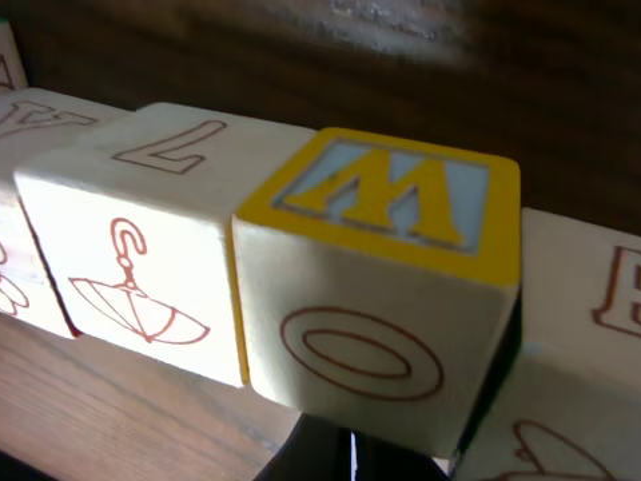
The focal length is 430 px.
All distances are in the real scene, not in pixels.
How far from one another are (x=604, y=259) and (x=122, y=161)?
0.206 feet

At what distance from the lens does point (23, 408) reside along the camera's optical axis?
193 mm

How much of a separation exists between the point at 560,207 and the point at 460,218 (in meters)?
0.02

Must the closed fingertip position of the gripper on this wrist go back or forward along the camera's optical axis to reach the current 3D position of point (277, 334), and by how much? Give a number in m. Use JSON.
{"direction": "back", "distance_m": 0.042}

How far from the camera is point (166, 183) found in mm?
53

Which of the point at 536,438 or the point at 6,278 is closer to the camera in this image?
the point at 536,438

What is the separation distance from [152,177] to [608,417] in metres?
0.06

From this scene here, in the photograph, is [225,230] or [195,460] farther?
[195,460]

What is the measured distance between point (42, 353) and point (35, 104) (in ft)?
0.35

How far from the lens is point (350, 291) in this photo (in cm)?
4.5

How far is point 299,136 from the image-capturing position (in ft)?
0.21

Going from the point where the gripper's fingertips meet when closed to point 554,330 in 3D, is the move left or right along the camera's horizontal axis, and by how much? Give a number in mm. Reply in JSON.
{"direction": "right", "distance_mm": 18}

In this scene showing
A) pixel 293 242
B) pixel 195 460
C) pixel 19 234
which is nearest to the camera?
pixel 293 242

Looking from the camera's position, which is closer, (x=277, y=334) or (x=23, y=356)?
(x=277, y=334)

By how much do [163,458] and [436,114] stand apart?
0.17 metres

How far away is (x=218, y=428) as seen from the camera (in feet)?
0.45

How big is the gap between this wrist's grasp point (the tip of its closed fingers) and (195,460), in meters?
0.09

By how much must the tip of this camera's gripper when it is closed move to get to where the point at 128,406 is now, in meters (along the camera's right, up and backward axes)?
(-0.071, -0.023, -0.057)

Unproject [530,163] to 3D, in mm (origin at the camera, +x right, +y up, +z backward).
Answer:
(29, 11, -59)

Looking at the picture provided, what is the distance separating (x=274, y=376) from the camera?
0.187 feet

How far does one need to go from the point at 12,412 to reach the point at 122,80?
0.19m

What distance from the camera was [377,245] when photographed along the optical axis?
43 millimetres

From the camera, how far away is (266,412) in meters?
0.12

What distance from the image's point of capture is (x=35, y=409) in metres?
0.19

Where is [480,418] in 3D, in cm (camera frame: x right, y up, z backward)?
(1.8, -2.0, -4.7)

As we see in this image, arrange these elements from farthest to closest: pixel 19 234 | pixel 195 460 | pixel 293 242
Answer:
pixel 195 460 → pixel 19 234 → pixel 293 242

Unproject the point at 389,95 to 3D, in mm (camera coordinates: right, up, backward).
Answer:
(10, 21, -61)
